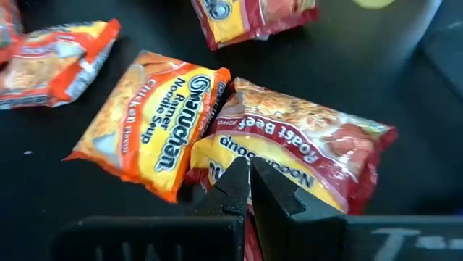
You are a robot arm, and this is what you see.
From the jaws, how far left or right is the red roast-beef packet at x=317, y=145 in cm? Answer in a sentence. That's 4.9 cm to the right.
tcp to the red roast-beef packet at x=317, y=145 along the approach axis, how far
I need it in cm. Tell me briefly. 4.9 cm.
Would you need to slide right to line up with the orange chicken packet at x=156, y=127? no
